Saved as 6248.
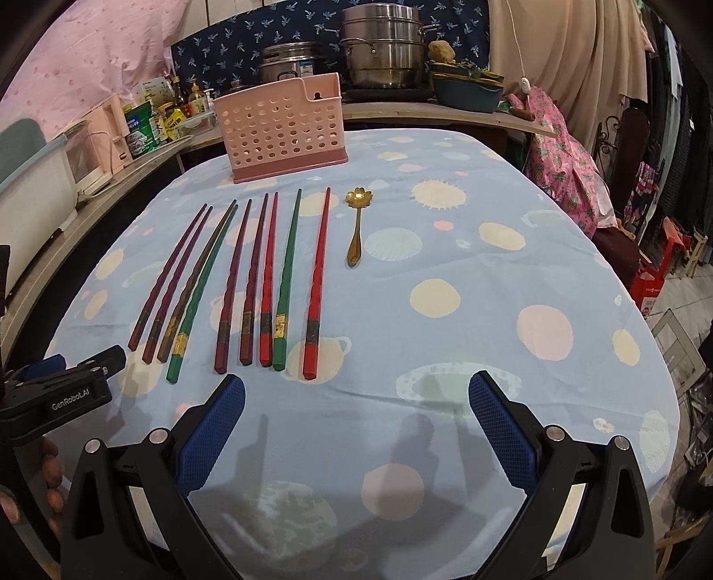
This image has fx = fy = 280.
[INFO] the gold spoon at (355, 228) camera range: 9.9 inches
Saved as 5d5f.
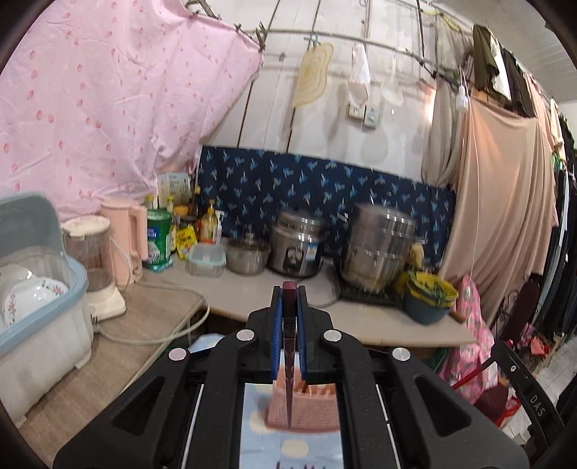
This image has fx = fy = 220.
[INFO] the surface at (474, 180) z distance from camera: 33.3 inches
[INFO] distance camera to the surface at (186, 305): 21.5 inches
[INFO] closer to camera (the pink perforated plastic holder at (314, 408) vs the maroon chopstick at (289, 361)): The maroon chopstick
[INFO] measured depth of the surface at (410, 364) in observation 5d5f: 2.1 inches
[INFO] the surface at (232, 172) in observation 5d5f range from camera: 44.3 inches
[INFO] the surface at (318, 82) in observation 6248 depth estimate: 12.9 inches
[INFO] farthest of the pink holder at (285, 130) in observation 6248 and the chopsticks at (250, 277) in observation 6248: The pink holder
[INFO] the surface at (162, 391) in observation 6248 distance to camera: 5.9 inches
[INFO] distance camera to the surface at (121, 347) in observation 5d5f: 12.7 inches
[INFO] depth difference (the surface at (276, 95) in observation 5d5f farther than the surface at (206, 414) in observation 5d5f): 41.5 inches
